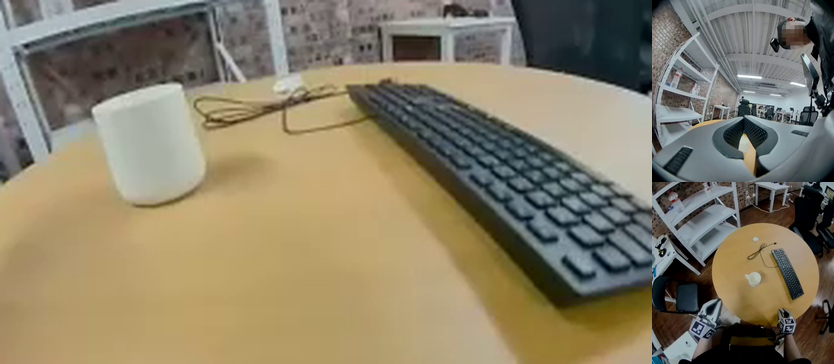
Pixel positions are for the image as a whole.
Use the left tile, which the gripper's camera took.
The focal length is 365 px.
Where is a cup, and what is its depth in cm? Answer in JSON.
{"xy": [151, 145], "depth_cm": 28.3}
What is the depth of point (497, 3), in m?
2.090
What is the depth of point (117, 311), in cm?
19.5
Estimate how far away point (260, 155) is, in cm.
37.8
